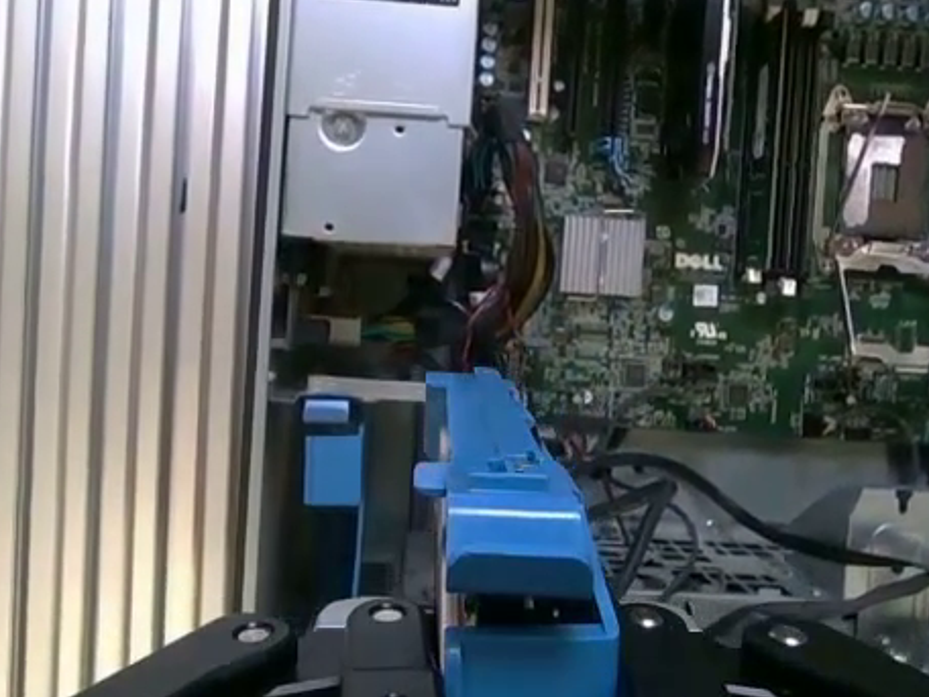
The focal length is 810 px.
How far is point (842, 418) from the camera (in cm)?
45.3
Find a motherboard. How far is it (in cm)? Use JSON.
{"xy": [813, 276], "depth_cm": 44.7}
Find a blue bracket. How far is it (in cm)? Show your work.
Location: (528, 683)
Endpoints: (444, 584), (597, 560)
Apparent span = √((597 - 444)² + (584 - 560)²) = 155 px
Actual span ≈ 2.1 cm
Depth = focal length × actual span / apparent span = 810 × 2.1 / 155 = 11.0 cm
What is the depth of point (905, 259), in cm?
44.3
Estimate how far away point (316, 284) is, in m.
0.342
